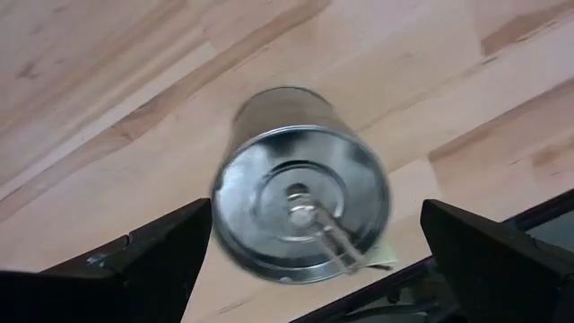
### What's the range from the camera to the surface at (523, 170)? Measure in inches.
9.2 inches.

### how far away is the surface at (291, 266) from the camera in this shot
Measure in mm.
Depth: 150 millimetres.

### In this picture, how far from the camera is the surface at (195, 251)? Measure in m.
Estimated at 0.092 metres.

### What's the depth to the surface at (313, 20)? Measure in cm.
About 18.2 centimetres from the camera.

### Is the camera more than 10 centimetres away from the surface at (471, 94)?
Yes.

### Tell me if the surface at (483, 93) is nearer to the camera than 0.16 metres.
No.

